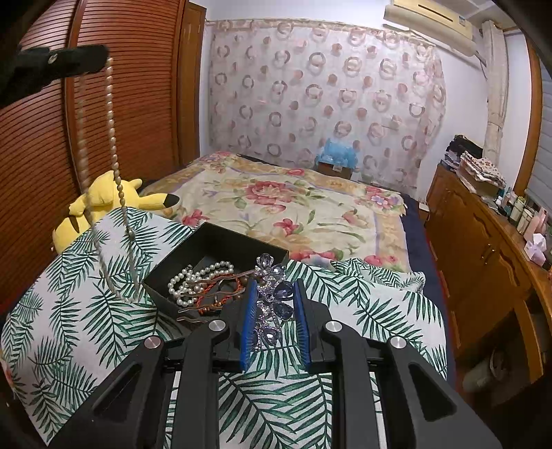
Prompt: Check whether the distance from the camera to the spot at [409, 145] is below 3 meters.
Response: yes

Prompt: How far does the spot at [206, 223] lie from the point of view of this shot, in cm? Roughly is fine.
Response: Its depth is about 29 centimeters.

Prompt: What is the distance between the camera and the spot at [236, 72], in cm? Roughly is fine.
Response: Looks like 163 centimeters.

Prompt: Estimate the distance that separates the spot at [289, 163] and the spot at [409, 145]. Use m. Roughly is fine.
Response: Estimated: 1.19 meters.

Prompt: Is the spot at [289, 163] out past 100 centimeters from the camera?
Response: yes

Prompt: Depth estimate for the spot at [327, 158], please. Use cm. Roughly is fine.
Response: Close to 182 centimeters.

